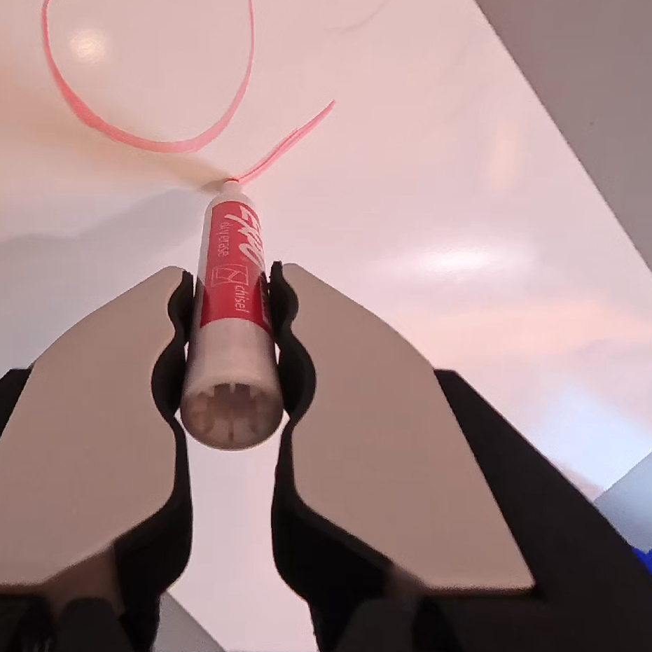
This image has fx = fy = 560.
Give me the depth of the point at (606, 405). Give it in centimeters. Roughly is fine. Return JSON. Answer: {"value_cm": 26}
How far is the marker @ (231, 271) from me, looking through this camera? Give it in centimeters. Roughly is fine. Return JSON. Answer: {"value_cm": 13}
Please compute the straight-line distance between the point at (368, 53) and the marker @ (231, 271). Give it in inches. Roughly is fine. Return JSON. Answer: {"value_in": 5}
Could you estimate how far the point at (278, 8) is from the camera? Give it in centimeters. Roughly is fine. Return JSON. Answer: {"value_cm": 19}
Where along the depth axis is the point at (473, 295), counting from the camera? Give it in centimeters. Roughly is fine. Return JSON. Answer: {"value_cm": 23}
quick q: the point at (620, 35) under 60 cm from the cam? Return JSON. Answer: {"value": true}
